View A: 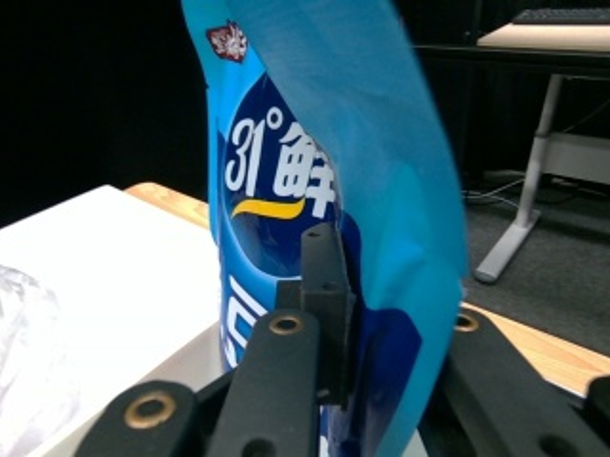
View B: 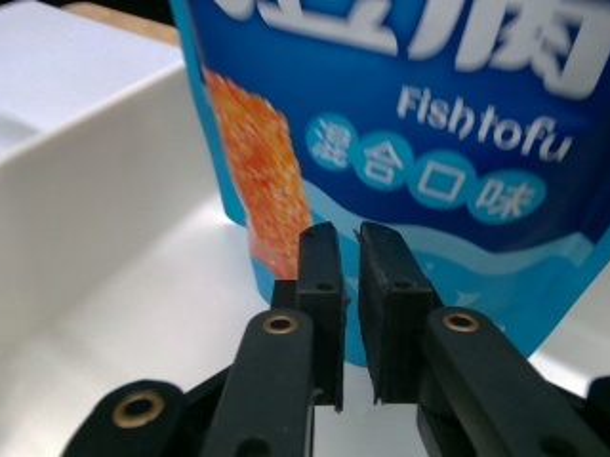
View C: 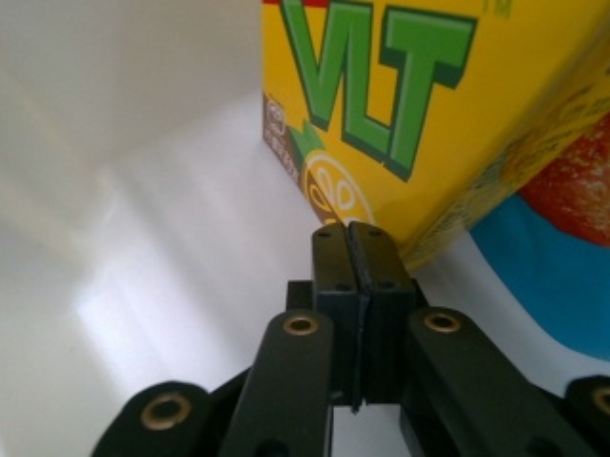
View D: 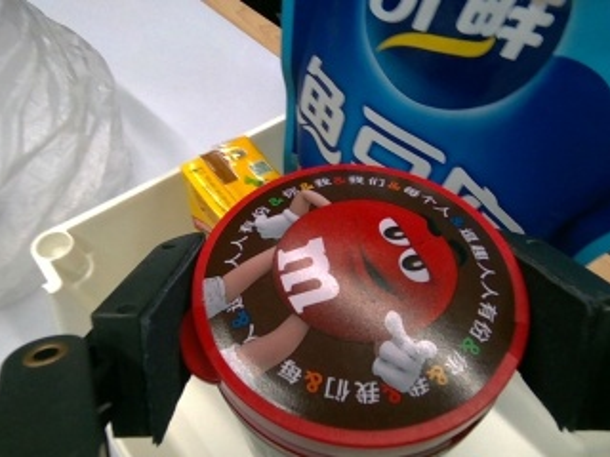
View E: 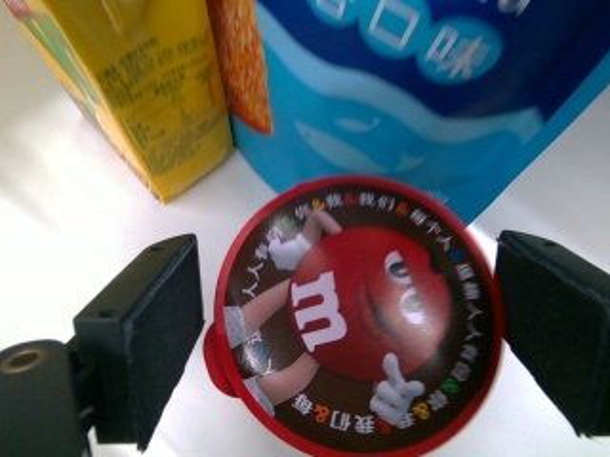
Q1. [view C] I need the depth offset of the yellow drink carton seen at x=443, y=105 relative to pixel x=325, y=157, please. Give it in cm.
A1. approximately -4.5 centimetres

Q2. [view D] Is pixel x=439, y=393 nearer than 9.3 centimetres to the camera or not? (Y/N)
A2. Y

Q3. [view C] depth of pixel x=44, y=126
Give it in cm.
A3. approximately 10.2 centimetres

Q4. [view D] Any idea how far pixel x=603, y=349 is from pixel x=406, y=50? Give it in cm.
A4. approximately 11.4 centimetres

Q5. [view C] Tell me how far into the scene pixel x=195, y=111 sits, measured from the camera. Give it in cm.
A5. approximately 13.7 centimetres

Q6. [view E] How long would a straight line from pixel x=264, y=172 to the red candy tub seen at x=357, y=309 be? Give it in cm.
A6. approximately 10.9 centimetres

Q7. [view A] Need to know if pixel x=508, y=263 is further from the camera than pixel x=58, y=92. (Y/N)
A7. Y

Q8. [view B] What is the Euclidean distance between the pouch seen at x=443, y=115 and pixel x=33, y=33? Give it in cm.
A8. approximately 49.9 centimetres

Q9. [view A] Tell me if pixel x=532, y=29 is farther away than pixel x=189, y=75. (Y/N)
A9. N

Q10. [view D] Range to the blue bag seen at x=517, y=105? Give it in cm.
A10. approximately 12.9 centimetres

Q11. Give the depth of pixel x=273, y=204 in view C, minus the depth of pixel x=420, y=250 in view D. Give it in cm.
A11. 5.1 centimetres

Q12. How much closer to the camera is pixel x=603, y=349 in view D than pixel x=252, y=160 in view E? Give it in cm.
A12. 11.7 centimetres

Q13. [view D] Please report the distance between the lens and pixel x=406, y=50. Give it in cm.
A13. approximately 14.4 centimetres

